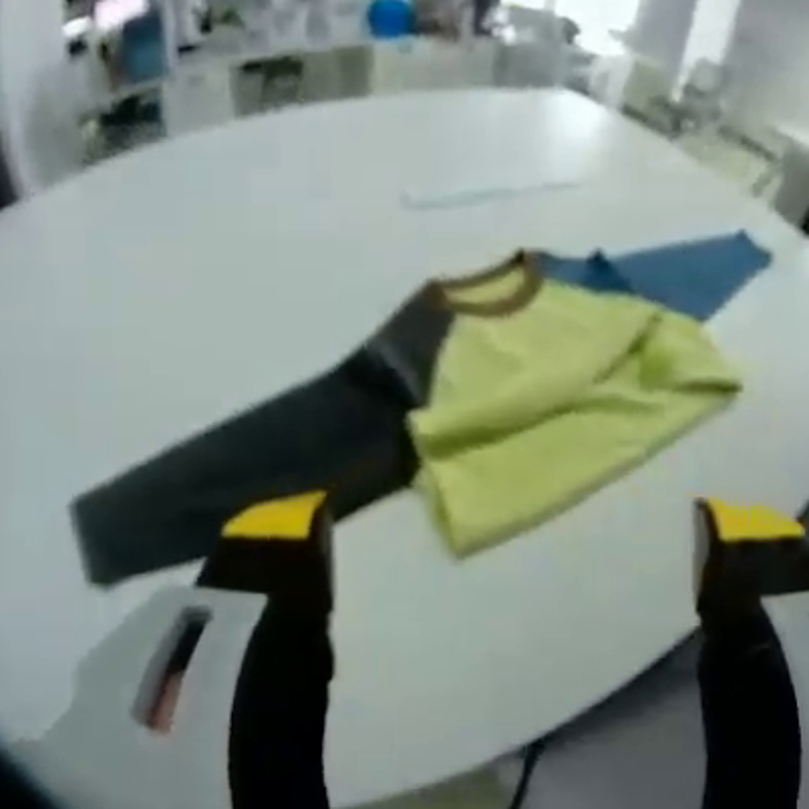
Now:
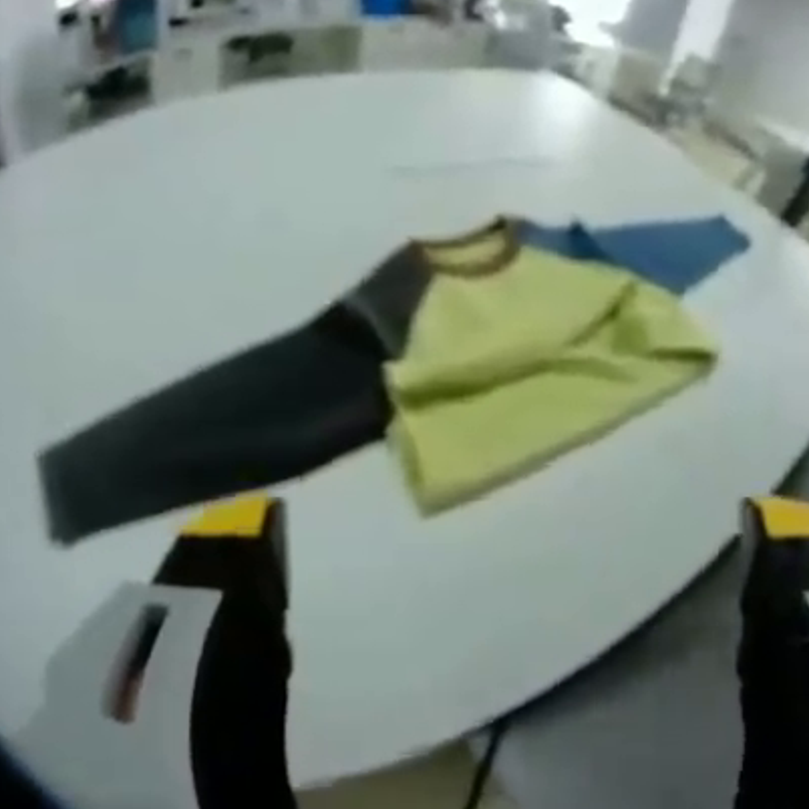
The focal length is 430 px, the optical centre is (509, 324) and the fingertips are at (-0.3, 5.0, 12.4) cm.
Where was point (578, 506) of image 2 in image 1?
[605, 544]
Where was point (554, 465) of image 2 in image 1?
[581, 505]
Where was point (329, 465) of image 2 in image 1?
[362, 512]
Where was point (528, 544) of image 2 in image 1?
[556, 583]
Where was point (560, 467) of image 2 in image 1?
[587, 506]
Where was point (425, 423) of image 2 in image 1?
[452, 470]
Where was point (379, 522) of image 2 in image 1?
[411, 567]
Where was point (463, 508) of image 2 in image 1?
[493, 551]
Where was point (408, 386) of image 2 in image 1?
[433, 433]
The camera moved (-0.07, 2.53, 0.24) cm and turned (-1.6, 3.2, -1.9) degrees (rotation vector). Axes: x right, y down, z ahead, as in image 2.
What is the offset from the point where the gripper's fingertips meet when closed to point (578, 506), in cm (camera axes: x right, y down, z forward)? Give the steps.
Same point in image 1: (605, 544)
Lens distortion: too large to triangulate
Depth: about 28.3 cm
Right of the camera: about 4.9 cm
Down from the camera: about 12.9 cm
From the fingertips = (right, down, depth) - fingertips = (4.9, 12.9, 28.3) - (-0.3, 5.0, 12.4) = (5.2, 7.9, 15.9) cm
Is that point where the fingertips would close? no
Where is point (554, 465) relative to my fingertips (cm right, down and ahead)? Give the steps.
Same point in image 1: (581, 505)
Lens distortion: too large to triangulate
Depth: about 30.2 cm
Right of the camera: about 3.3 cm
Down from the camera: about 10.3 cm
From the fingertips = (right, down, depth) - fingertips = (3.3, 10.3, 30.2) - (-0.3, 5.0, 12.4) = (3.6, 5.3, 17.8) cm
Is that point where the fingertips would close? no
